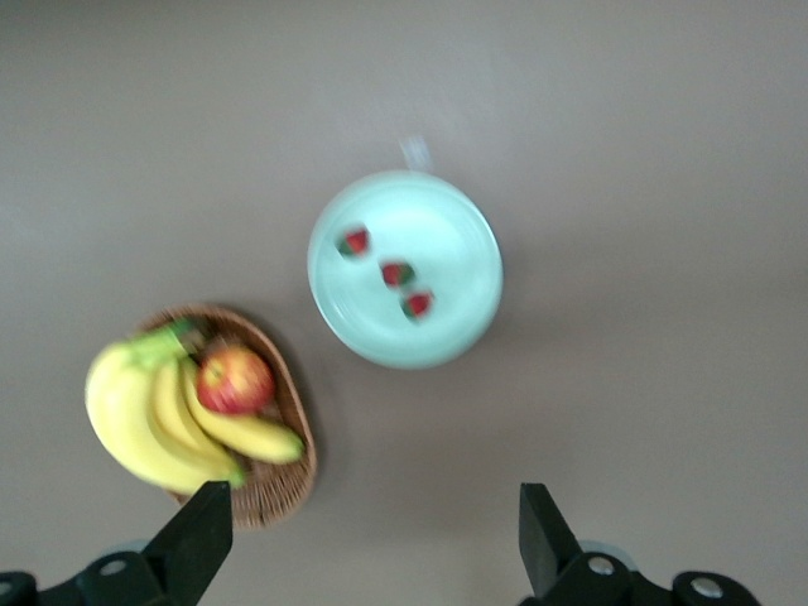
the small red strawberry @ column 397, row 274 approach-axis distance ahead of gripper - 350 millimeters
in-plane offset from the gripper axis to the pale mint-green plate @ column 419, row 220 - right 22 millimeters and up 123 millimeters
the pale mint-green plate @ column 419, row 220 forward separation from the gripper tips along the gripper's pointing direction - 357 millimeters
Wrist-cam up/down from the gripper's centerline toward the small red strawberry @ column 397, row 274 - up
